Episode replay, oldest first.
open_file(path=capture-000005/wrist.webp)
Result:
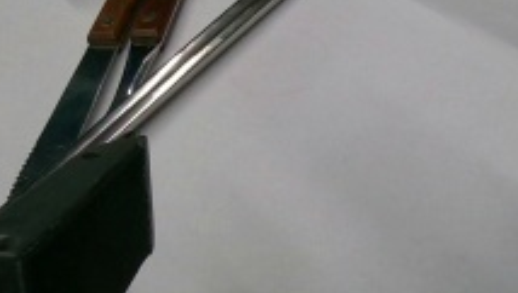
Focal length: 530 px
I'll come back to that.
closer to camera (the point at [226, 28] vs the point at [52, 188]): The point at [52, 188]
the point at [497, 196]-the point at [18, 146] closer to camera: The point at [497, 196]
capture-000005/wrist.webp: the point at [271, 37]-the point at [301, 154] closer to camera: The point at [301, 154]
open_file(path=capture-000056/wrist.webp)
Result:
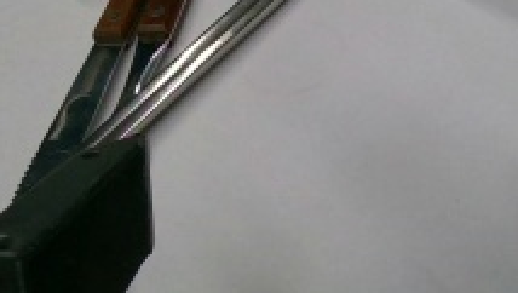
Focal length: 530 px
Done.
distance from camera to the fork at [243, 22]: 20.7cm
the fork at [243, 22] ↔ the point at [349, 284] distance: 11.4cm
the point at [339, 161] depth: 16.1cm
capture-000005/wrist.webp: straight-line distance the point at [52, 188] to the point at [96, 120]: 13.0cm
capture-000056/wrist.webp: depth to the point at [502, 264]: 13.0cm
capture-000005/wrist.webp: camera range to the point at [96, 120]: 20.1cm
